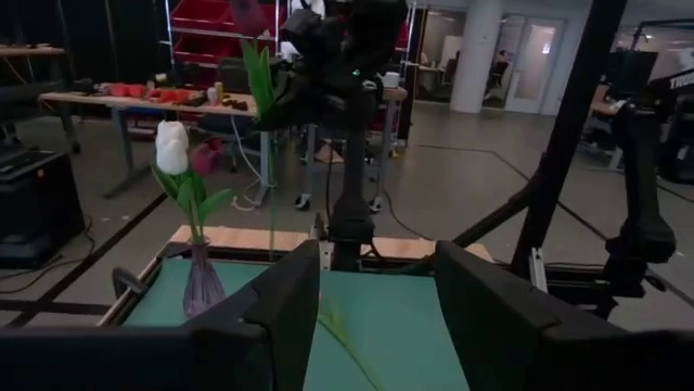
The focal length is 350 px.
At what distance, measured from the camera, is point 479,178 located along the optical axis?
3.91 m

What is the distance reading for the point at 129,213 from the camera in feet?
8.74

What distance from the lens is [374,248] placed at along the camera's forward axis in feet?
2.54

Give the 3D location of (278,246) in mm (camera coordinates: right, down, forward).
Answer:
(-161, 107, 798)

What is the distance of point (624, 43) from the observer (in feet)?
15.46

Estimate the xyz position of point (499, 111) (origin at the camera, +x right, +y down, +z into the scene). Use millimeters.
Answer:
(2609, -1518, 6082)

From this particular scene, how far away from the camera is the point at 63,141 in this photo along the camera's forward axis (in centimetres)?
368.2

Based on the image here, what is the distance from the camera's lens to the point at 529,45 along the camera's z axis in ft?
18.10

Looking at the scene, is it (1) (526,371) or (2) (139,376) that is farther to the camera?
(1) (526,371)

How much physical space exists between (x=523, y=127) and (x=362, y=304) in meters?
5.86

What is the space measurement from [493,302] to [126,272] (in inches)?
28.63

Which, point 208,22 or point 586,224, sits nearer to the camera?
point 586,224

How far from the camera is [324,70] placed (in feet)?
1.32

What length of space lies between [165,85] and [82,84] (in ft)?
1.96

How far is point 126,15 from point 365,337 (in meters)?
4.89

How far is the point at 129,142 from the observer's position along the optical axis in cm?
322.9

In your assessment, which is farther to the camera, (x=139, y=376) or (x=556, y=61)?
(x=556, y=61)

